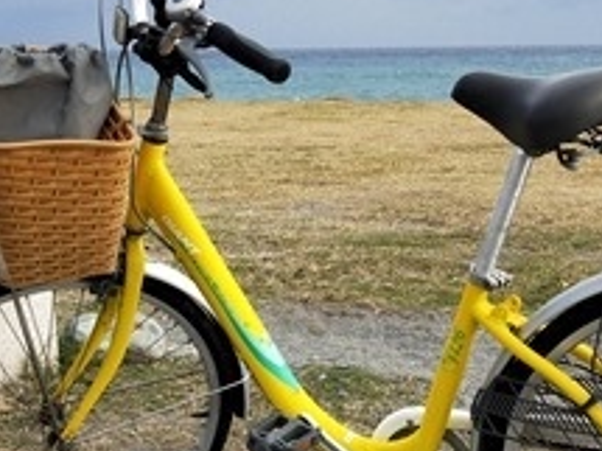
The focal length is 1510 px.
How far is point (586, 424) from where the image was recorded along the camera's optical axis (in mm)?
2917

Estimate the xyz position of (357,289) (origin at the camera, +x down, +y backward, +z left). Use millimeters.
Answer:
(285, -6690, -247)

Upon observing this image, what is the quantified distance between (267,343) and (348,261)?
410 cm

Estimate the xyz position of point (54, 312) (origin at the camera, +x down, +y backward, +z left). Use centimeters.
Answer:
(24, -411, 67)

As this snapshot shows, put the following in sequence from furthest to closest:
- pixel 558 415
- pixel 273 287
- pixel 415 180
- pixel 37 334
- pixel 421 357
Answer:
pixel 415 180
pixel 273 287
pixel 421 357
pixel 37 334
pixel 558 415

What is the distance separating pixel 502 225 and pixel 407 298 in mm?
3621

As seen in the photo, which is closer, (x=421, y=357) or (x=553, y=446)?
(x=553, y=446)

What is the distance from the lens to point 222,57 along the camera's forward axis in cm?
321

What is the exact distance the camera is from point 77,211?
2.99 metres

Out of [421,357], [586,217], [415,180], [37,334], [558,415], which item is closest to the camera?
[558,415]

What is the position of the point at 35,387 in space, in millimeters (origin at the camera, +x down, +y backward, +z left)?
(400, -3699, 655)

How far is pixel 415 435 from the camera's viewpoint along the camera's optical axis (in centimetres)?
313

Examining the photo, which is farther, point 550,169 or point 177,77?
point 550,169

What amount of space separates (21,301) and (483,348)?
1.21m

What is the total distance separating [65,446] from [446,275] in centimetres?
372

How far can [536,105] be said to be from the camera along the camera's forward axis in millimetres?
2814

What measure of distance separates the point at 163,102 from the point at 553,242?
526cm

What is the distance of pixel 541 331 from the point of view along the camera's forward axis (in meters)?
2.94

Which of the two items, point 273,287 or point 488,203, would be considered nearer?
point 273,287

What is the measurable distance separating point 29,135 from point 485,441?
42.8 inches

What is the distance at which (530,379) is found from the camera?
2.94 meters

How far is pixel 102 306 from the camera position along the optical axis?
3431 millimetres

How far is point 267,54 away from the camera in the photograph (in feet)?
9.91
